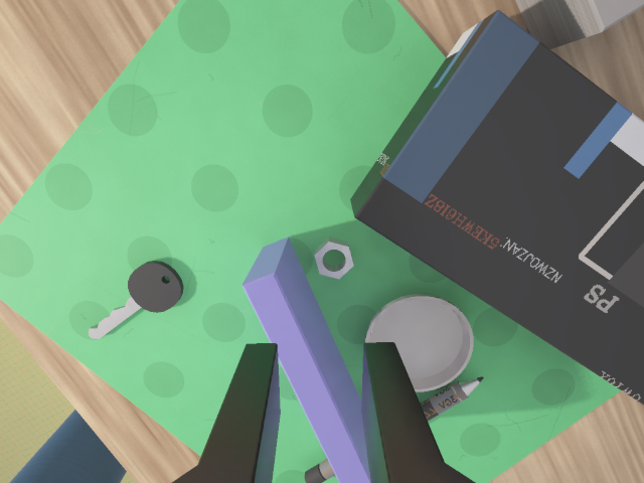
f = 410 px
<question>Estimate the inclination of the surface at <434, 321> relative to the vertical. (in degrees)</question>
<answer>90°</answer>
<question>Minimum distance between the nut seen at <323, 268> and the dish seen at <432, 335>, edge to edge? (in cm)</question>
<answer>2.6 centimetres</answer>
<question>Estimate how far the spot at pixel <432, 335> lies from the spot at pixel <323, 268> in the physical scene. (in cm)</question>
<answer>6.5 centimetres</answer>
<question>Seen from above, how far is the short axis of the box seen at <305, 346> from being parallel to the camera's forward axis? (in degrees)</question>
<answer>68°</answer>
